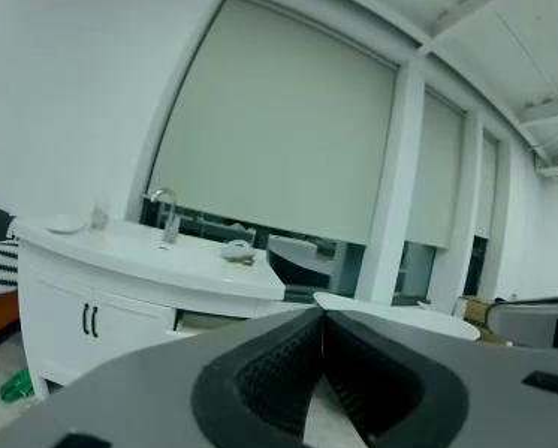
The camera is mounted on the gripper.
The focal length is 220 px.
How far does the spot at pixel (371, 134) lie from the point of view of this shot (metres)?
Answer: Its depth is about 1.546 metres.
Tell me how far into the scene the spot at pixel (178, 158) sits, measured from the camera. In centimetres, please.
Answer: It's 128.7 centimetres away.
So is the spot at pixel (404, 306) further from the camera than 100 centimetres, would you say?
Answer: Yes.
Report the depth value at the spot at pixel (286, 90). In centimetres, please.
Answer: Somewhere near 137.4 centimetres.
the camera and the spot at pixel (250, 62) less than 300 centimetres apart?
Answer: Yes.
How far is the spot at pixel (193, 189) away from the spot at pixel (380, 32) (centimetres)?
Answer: My estimate is 182.6 centimetres.
